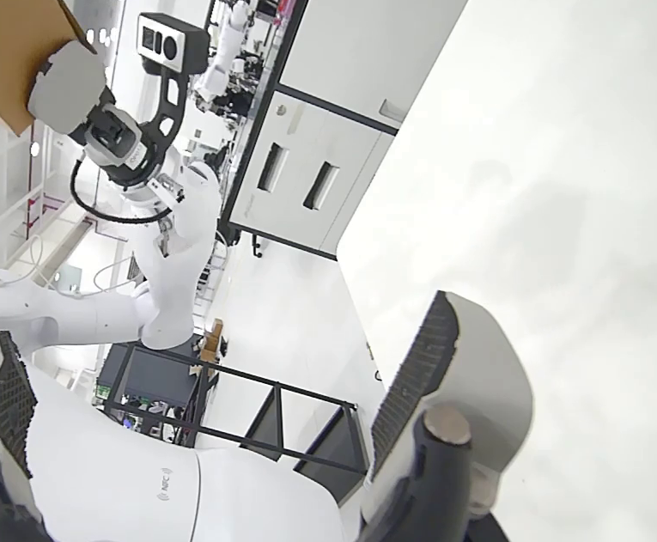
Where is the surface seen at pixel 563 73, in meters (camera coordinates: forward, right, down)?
(0.454, 0.227, -0.193)

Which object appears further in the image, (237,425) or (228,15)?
(237,425)

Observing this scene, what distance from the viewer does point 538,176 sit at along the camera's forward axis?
441 mm

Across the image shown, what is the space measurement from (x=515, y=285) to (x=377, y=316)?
0.23 m

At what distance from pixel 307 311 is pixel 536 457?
2775 mm

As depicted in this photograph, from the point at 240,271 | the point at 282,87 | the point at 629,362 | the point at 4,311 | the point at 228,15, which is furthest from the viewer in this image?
the point at 240,271

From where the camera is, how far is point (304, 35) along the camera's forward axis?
2.927 feet

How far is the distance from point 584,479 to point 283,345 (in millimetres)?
3063

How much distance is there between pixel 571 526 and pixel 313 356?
2.47 meters

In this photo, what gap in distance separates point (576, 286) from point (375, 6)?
74.9 cm

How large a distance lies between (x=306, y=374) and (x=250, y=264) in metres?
2.77

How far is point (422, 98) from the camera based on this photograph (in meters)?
0.72

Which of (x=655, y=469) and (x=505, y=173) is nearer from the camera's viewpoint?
(x=655, y=469)

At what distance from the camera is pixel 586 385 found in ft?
1.06

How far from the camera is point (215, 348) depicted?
4667mm

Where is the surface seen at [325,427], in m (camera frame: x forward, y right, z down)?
(2.081, -0.013, 0.786)

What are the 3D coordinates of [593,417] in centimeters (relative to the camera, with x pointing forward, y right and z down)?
(31.1, 18.3, 10.1)

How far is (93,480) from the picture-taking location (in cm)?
35.8

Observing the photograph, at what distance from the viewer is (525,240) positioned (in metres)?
0.43

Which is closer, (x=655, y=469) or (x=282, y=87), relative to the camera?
(x=655, y=469)

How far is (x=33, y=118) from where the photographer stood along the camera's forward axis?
259 mm

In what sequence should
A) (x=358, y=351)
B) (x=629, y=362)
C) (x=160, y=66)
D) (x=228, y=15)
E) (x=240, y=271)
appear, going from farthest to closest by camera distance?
(x=240, y=271)
(x=358, y=351)
(x=228, y=15)
(x=160, y=66)
(x=629, y=362)

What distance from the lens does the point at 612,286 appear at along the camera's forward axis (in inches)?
13.19
